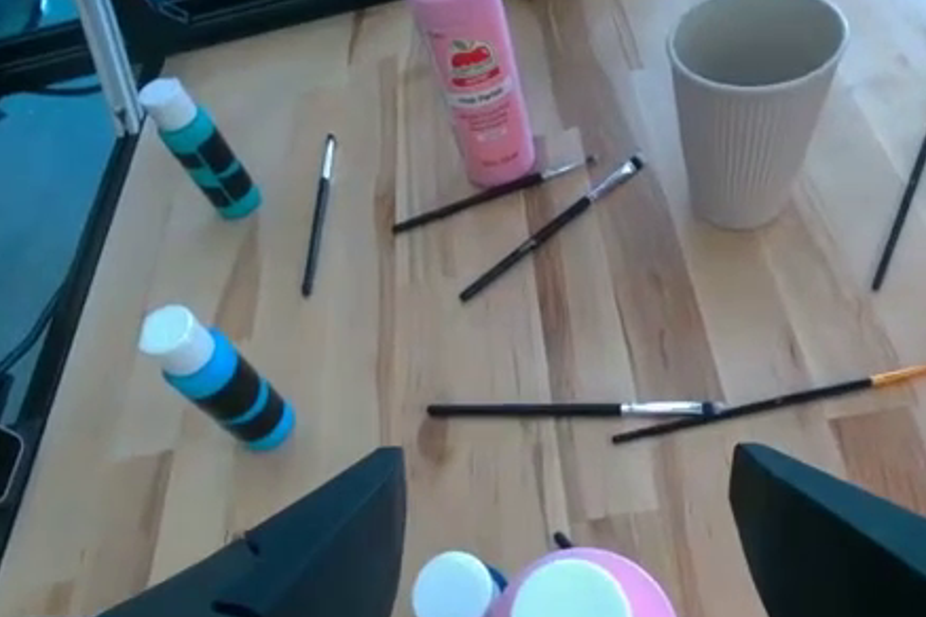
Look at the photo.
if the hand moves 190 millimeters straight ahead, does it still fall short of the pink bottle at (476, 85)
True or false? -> true
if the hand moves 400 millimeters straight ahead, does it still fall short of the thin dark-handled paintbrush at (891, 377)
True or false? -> false
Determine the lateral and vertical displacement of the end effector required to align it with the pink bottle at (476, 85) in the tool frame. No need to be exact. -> Slide 35 millimeters left and 62 millimeters up.
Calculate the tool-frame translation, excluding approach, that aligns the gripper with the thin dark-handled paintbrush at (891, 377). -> It's 174 millimeters right and 74 millimeters down in the gripper's frame.
